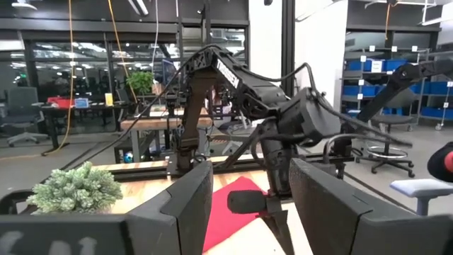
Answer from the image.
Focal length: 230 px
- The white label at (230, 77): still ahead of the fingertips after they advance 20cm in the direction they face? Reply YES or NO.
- YES.
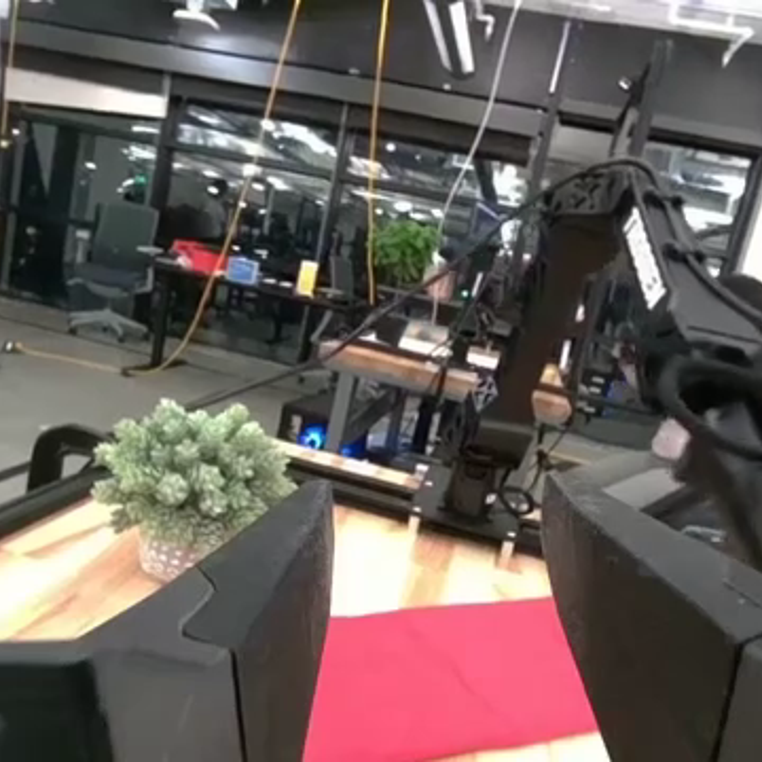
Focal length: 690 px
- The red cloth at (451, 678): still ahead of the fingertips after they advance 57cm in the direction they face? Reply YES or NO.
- NO.
